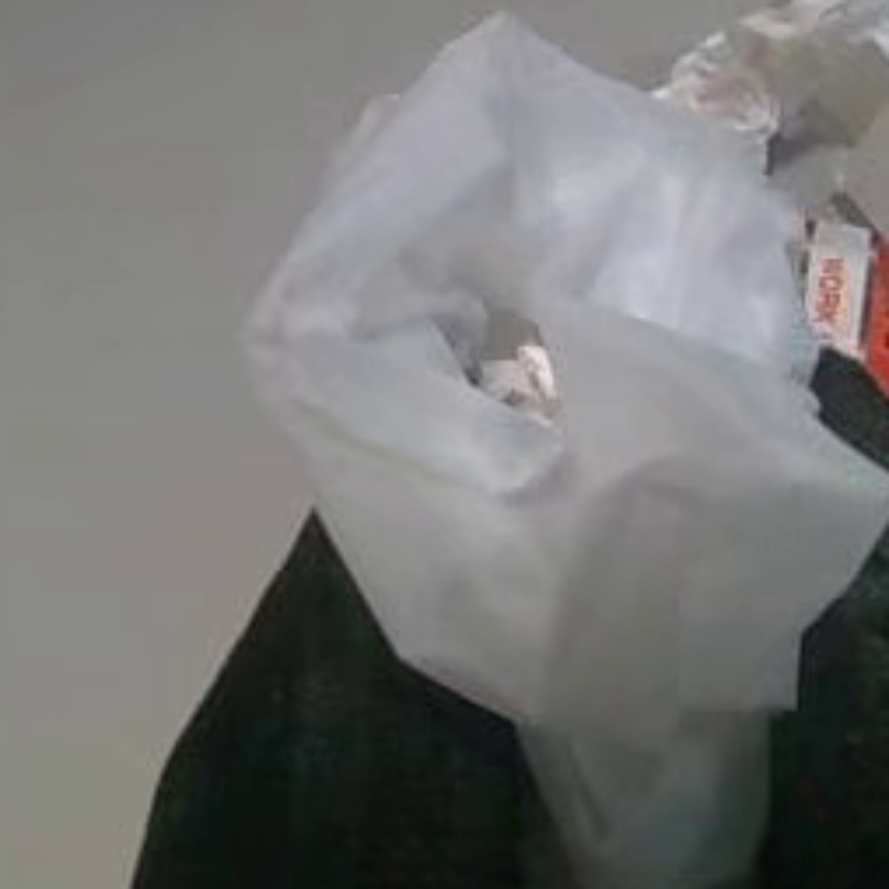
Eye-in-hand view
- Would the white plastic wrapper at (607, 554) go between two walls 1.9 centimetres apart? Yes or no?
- no
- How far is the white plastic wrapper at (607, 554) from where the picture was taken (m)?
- 0.062 metres
